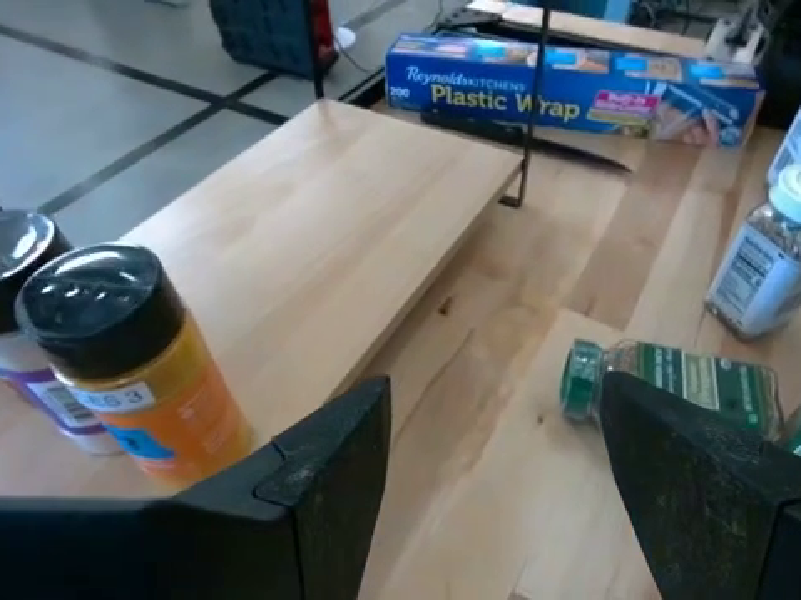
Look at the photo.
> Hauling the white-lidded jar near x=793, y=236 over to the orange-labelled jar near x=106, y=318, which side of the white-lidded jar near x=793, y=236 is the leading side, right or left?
left
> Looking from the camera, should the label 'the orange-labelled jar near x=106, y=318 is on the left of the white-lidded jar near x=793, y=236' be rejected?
no
